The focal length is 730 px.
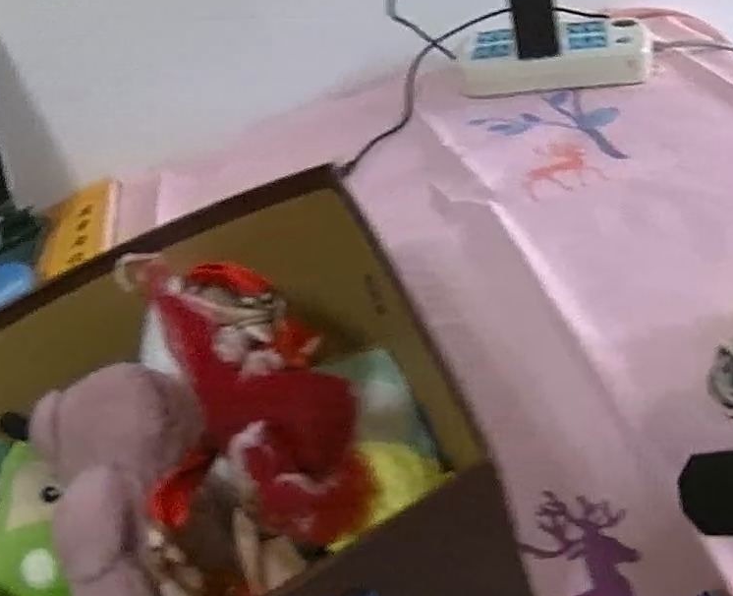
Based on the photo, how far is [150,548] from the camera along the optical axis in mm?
222

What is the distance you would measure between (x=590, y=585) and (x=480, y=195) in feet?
0.917

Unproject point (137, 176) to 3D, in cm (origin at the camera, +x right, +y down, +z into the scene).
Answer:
(-21.6, -11.6, 65.4)

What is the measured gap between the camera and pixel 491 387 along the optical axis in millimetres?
342

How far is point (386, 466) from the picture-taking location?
228 mm

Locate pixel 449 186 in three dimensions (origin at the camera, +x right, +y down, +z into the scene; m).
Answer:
(0.053, -0.075, 0.485)

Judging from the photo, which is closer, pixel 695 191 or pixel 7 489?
pixel 7 489

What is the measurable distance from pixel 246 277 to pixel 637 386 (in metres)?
0.179

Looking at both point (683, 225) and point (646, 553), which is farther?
point (683, 225)

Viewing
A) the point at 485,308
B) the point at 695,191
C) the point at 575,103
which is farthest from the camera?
the point at 575,103

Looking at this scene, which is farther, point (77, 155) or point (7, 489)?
point (77, 155)

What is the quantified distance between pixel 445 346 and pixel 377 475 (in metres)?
0.155

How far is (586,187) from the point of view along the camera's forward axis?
45.4 centimetres

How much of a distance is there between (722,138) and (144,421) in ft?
1.391

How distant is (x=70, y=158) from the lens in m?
0.630

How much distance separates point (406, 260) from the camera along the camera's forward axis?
0.441 meters

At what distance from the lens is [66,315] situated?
0.329 meters

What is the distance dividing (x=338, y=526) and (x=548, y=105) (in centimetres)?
44.5

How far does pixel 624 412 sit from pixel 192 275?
192mm

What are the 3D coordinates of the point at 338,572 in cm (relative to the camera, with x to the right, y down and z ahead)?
(-0.8, 6.5, 16.7)

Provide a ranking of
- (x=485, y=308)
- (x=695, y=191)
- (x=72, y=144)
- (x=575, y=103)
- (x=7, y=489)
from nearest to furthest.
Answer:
1. (x=7, y=489)
2. (x=485, y=308)
3. (x=695, y=191)
4. (x=575, y=103)
5. (x=72, y=144)

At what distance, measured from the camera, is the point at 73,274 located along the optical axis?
12.75 inches

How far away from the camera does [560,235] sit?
41.8cm
